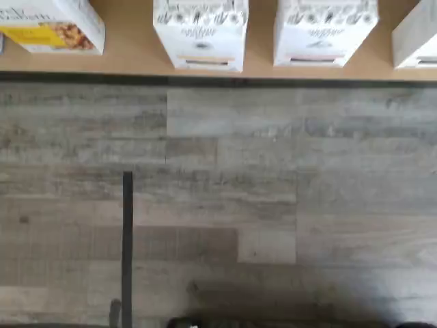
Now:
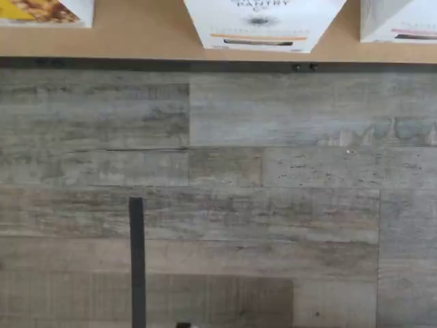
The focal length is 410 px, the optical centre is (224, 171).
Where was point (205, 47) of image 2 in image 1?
[175, 67]
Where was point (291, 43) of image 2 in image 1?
[227, 63]
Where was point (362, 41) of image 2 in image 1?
[274, 65]
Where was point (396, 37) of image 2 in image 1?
[290, 60]
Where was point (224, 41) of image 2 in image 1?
[186, 61]
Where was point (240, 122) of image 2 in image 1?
[201, 120]
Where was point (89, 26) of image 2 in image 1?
[101, 53]
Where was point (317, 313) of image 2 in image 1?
[254, 253]
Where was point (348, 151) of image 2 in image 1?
[274, 140]
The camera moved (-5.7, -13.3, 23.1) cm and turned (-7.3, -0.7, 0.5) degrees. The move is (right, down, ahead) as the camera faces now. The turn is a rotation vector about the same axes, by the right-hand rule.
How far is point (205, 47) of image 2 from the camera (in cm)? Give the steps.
Same point in image 1: (175, 67)
Lens distortion: small
Corrected for the turn = (175, 67) rotated by (7.3, 0.7, -0.5) degrees = (177, 10)
Parallax in y = 10 - 47 = -37 px
Pixels from centre = 10 - 171 = -161 px
Depth = (focal length * move down - pixels from centre * move ahead) / parallax = (410 * (-13.3) - (-161) * 23.1) / (-37) = (-5453 - (-3719.1)) / (-37) = -1733.9 / (-37) = 46.9 cm
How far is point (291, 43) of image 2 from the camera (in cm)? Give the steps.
Same point in image 1: (227, 63)
Lens distortion: small
Corrected for the turn = (227, 63) rotated by (7.3, 0.7, -0.5) degrees = (231, 5)
Parallax in x = 231 - 291 = -60 px
Pixels from centre = 231 - 224 = 7 px
Depth = (focal length * move right - pixels from centre * move ahead) / parallax = (410 * (-5.7) - 7 * 23.1) / (-60) = (-2337 - 161.7) / (-60) = -2498.7 / (-60) = 41.6 cm
